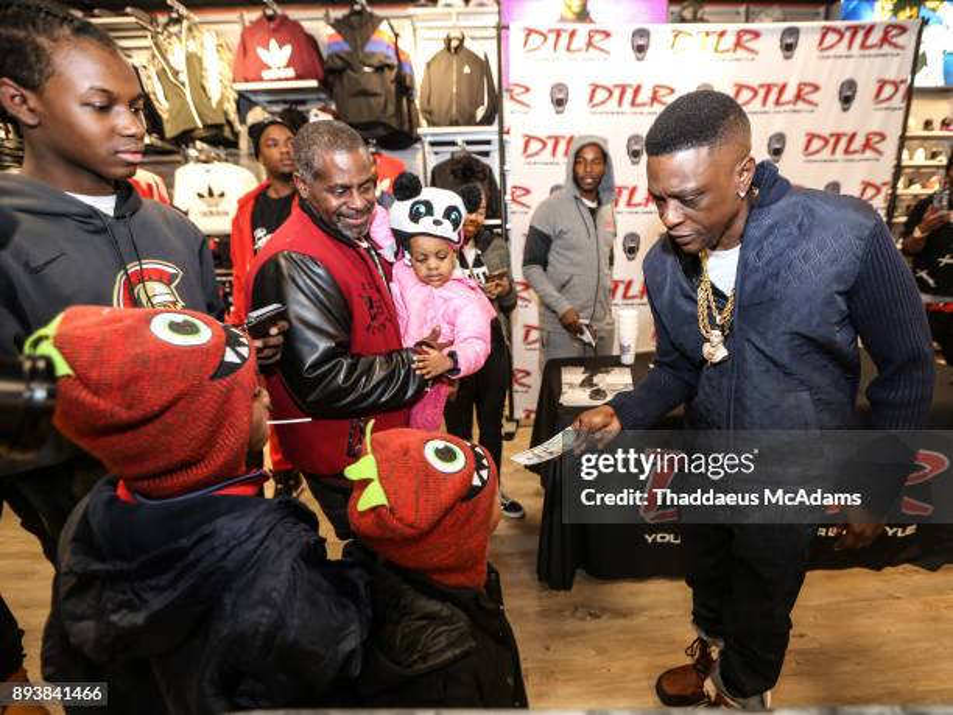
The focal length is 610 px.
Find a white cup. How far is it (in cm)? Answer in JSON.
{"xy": [628, 334], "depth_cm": 203.1}
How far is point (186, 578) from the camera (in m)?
0.78
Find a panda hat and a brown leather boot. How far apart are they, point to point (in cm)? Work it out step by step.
Panda hat: pixel (425, 212), depth ≈ 161.7 cm
Brown leather boot: pixel (689, 676), depth ≈ 153.0 cm
Gap in the image plane ≈ 135.8 cm
Depth gap = 161.7 - 153.0 = 8.7 cm
Total distance = √(gap in the image plane² + depth gap²) = √(135.8² + 8.7²) = 136.1 cm
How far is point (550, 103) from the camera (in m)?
3.18
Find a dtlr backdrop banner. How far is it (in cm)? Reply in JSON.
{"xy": [650, 69], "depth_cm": 317.0}
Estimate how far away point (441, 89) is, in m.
3.20
